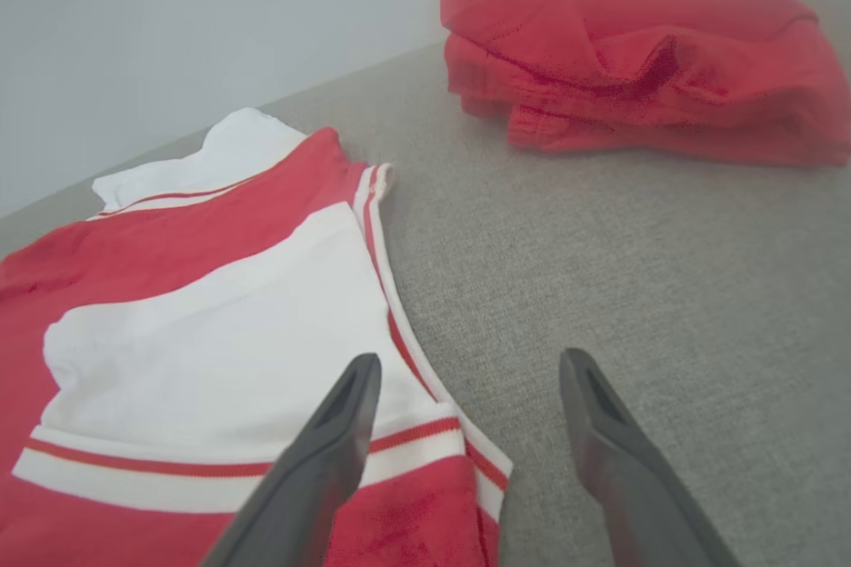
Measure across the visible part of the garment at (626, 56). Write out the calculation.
True span ≈ 14.8 cm
Edges: (446, 46), (842, 69)
Apparent span = √((842 − 446)² + (69 − 46)²) = 397 px
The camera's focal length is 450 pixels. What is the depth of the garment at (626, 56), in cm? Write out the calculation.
Depth = focal length × true span / apparent span = 450 × 14.8 / 397 = 16.8 cm
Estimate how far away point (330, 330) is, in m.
0.156
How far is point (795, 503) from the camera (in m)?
0.101
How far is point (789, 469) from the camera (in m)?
0.106
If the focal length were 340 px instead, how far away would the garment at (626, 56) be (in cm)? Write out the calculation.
Depth = focal length × true span / apparent span = 340 × 14.8 / 397 = 12.7 cm
